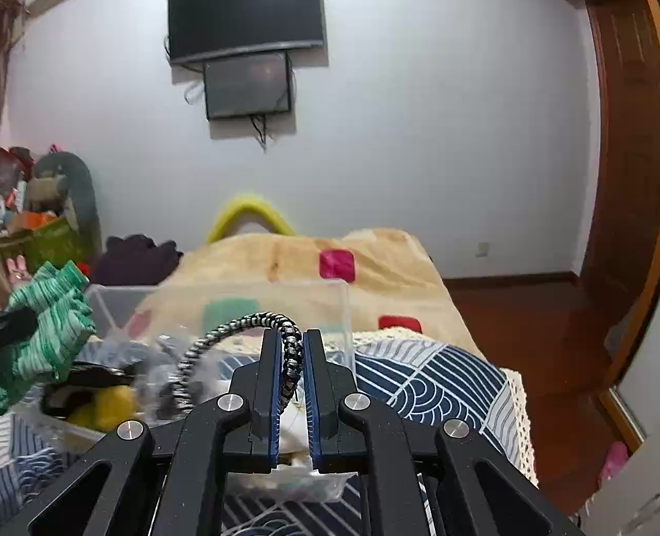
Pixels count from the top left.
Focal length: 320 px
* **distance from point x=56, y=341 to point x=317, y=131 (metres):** 1.45
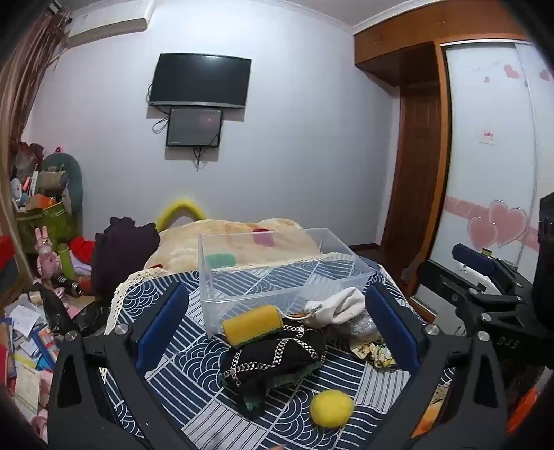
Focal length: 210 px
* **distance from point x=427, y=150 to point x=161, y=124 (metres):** 2.40
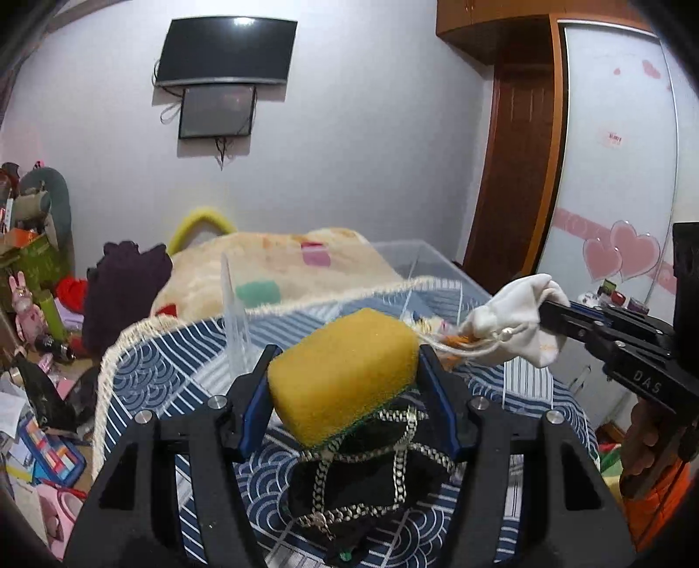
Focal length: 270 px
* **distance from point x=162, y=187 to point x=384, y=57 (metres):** 1.60
